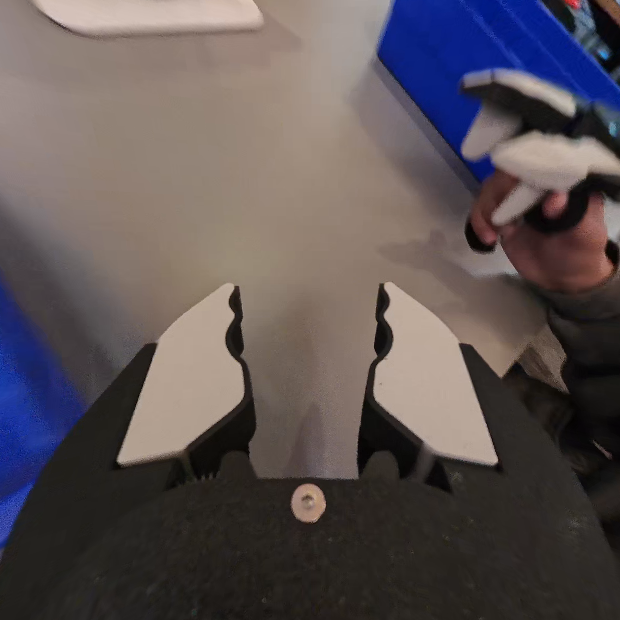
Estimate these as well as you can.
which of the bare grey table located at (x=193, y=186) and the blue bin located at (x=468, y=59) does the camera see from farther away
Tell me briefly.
Farther: the blue bin

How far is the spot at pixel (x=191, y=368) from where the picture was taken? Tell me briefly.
Close to 8.1 cm.

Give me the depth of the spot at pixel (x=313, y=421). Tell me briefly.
Depth: 21.6 cm.

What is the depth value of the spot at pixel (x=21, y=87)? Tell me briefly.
22.6 cm or so.

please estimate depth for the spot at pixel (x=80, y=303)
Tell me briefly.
19.3 cm.

